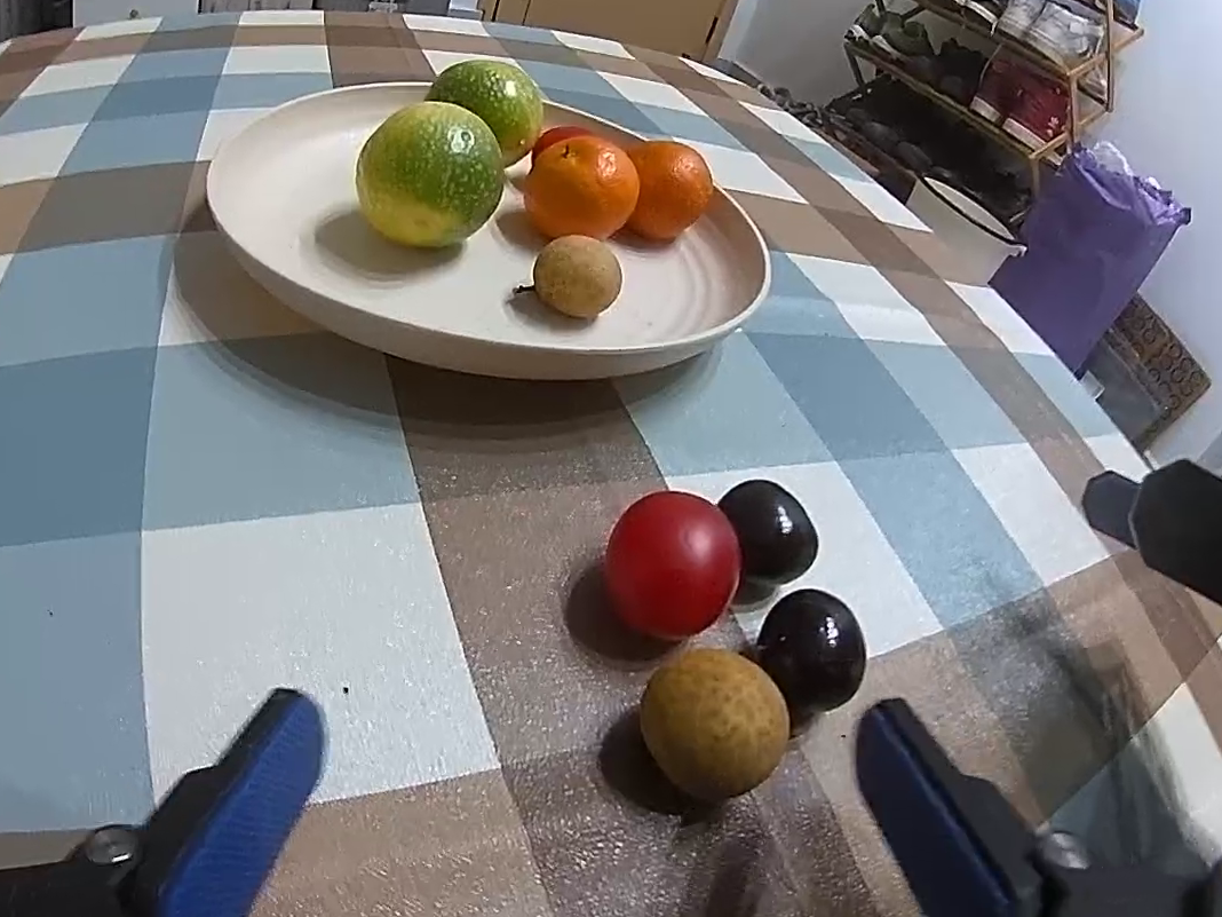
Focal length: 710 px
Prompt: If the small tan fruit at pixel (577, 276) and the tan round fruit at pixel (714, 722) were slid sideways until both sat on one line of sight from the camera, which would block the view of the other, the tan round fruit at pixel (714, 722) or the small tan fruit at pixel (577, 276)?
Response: the tan round fruit

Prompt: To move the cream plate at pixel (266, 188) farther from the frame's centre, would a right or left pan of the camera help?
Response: right

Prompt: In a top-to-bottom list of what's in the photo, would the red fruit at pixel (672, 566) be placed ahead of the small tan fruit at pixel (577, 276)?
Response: no

